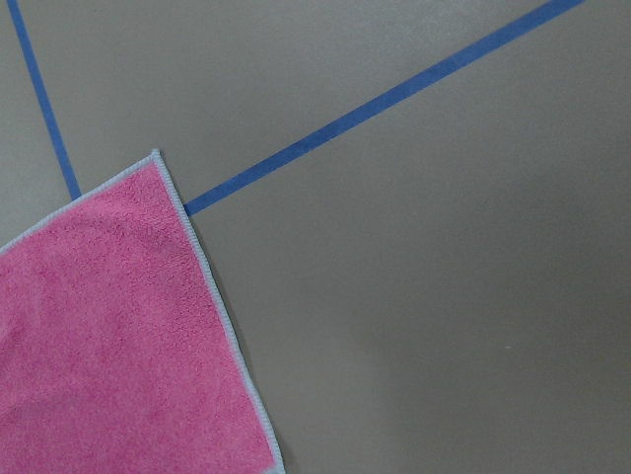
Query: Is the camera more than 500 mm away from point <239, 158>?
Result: no
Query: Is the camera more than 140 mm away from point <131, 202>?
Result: yes
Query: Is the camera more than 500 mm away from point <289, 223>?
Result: no
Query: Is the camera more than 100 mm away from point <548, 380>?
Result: yes
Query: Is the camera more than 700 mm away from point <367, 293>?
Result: no
